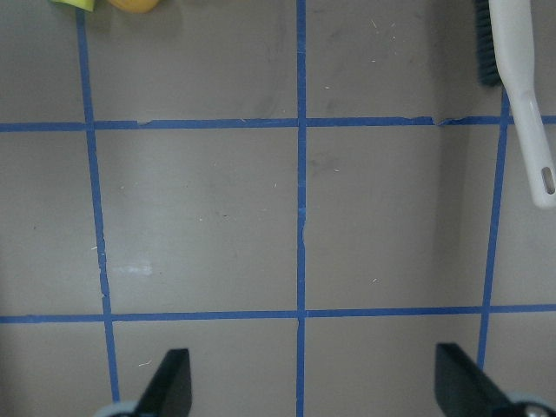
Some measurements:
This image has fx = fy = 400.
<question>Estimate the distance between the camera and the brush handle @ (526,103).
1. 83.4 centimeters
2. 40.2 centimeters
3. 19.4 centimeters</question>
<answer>2. 40.2 centimeters</answer>
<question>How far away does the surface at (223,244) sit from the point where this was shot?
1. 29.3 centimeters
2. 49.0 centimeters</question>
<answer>2. 49.0 centimeters</answer>
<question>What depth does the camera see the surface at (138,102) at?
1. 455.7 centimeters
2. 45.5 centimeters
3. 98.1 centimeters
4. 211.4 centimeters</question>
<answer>2. 45.5 centimeters</answer>
